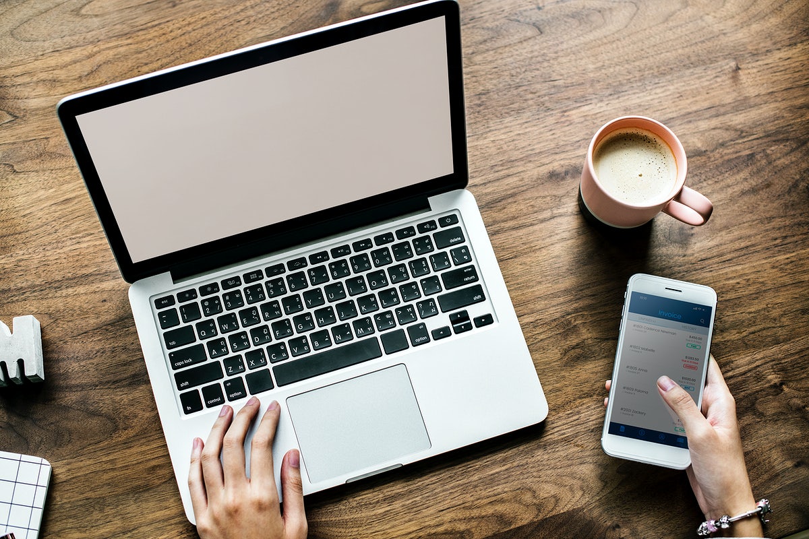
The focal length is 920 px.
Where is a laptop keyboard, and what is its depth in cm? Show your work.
Location: (319, 312)
Opposite edges: (168, 356), (474, 267)
Apparent size = √((474 − 168)² + (356 − 267)²) = 319 px
Physical size ≈ 26.1 cm
Depth = focal length × physical size ÷ apparent size = 920 × 26.1 ÷ 319 = 75.3 cm
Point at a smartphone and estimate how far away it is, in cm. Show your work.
Location: (652, 356)
Opposite edges: (638, 461), (674, 281)
Apparent size = √((674 − 638)² + (461 − 281)²) = 184 px
Physical size ≈ 15.1 cm
Depth = focal length × physical size ÷ apparent size = 920 × 15.1 ÷ 184 = 75.5 cm
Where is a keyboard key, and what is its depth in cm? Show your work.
Location: (327, 361)
Opposite edges: (275, 376), (379, 345)
Apparent size = √((379 − 275)² + (376 − 345)²) = 109 px
Physical size ≈ 8.8 cm
Depth = focal length × physical size ÷ apparent size = 920 × 8.8 ÷ 109 = 74.3 cm
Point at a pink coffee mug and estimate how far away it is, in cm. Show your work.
Location: (648, 207)
Opposite edges: (584, 162), (710, 211)
Apparent size = √((710 − 584)² + (211 − 162)²) = 135 px
Physical size ≈ 11.0 cm
Depth = focal length × physical size ÷ apparent size = 920 × 11.0 ÷ 135 = 75.0 cm
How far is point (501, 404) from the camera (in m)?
0.750
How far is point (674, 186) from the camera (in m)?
0.741
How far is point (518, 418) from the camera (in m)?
0.750
